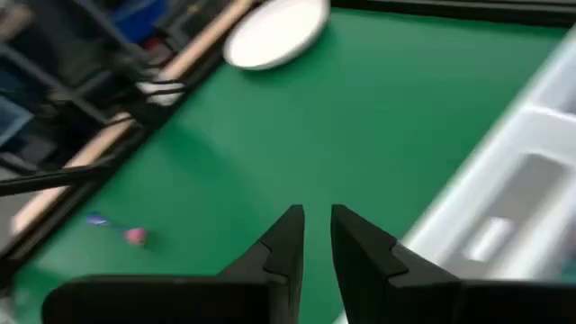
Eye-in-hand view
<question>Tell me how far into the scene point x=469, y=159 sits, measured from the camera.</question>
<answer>about 0.271 m</answer>
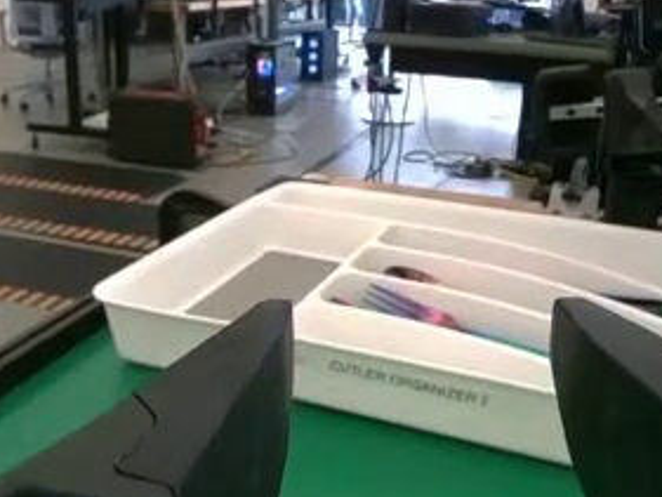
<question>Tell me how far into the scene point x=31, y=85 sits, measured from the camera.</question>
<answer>about 5.272 m</answer>
